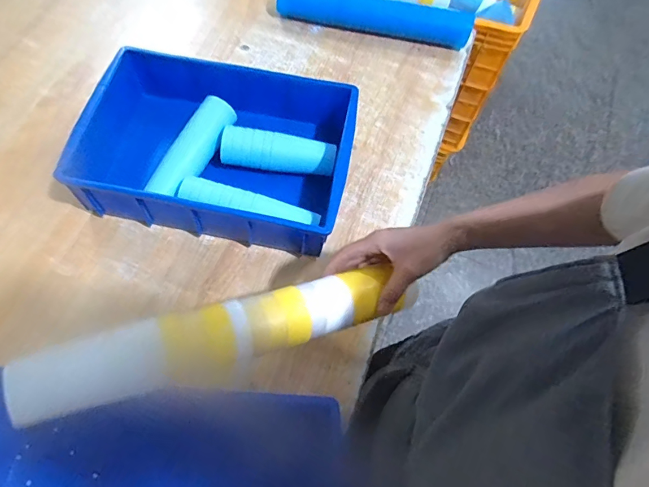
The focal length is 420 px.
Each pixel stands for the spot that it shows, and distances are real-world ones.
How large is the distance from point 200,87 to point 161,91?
0.239 ft

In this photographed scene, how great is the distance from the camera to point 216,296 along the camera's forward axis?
0.62 metres

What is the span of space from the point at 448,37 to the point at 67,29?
793 millimetres

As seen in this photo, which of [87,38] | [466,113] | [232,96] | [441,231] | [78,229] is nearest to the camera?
[441,231]

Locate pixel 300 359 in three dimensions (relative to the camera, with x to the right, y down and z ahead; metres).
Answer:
(-0.036, 0.167, 0.607)

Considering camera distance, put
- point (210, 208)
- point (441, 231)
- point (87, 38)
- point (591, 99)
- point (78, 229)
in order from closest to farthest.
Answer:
point (441, 231) → point (210, 208) → point (78, 229) → point (87, 38) → point (591, 99)

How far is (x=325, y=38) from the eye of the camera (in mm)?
879

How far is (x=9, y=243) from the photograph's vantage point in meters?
0.60

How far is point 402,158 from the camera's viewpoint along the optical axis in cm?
76.4

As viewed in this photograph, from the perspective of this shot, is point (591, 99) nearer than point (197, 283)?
No

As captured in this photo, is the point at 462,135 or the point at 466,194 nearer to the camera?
the point at 462,135

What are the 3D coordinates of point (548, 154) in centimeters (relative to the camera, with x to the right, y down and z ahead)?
(91.8, -36.9, 183.3)

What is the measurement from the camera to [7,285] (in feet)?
1.90

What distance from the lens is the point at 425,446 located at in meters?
0.31

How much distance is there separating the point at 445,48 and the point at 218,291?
0.68 meters

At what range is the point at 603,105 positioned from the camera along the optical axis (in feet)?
6.82

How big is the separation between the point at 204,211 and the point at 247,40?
0.48m

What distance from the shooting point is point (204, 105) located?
684 mm

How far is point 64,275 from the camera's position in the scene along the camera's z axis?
59.7cm

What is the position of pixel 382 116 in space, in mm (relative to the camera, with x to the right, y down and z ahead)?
(107, -240, 803)

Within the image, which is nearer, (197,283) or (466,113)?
(197,283)

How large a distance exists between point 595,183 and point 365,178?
350 mm

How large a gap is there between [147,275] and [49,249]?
157 mm
